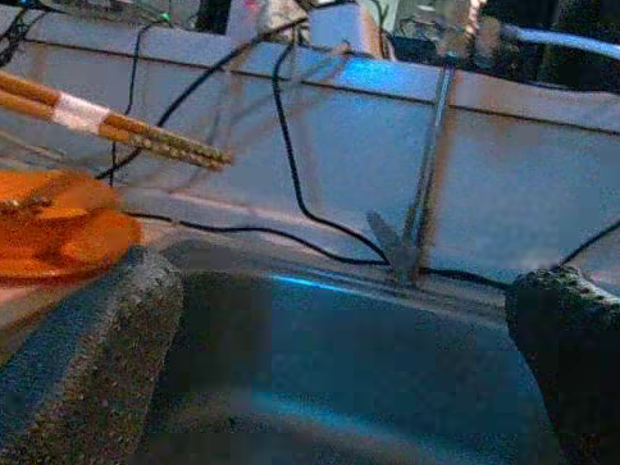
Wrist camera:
Input: What's the distance from my viewpoint to the chopsticks located at (68, 106)? Use cm. Round it.
Output: Roughly 28 centimetres
Input: What's the distance from my viewpoint to the surface at (460, 137)? Use cm. Round it.
Output: Roughly 55 centimetres
Input: What's the distance from my viewpoint to the surface at (378, 349)? Use cm. Round it.
Output: Roughly 53 centimetres
Input: What's the distance from my viewpoint to the surface at (74, 258)? Use cm. Round it.
Output: Roughly 47 centimetres
Input: What's the distance from my viewpoint to the surface at (502, 123)? Use cm. Round it.
Output: Roughly 54 centimetres
Input: What's the distance from my viewpoint to the surface at (252, 195)? Use cm. Round it.
Output: Roughly 62 centimetres
Input: depth from camera for the surface at (506, 155)
Use cm. Round it.
Output: Roughly 54 centimetres
Input: What depth would a depth sensor at the camera report for the surface at (546, 400)? Use cm. Round it.
Output: Roughly 9 centimetres
